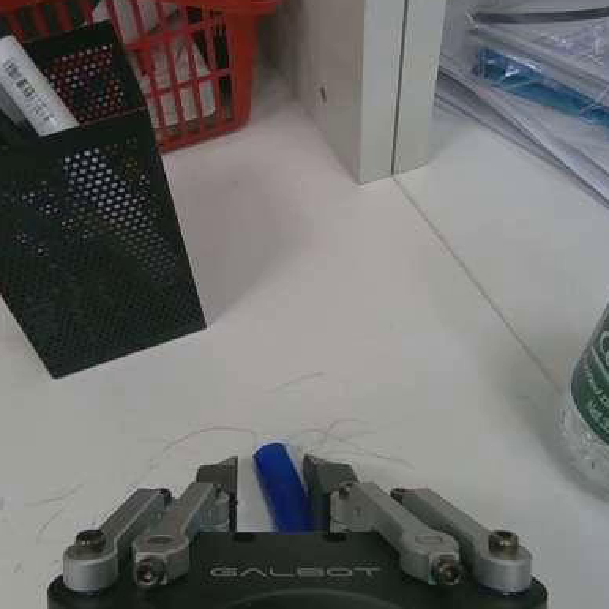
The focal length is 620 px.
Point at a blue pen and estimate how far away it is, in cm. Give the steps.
Position in the image: (281, 486)
Edges: (263, 495), (302, 482)
Size in pixels = √((302 - 263)² + (495 - 482)²) = 41 px
Physical size ≈ 1.4 cm
Depth = focal length × physical size / size in pixels = 620 × 1.4 / 41 = 21.2 cm
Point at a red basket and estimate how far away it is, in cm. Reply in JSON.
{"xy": [149, 26], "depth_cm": 29.4}
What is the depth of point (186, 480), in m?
0.234
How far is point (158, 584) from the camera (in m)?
0.117
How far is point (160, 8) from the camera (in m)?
0.286
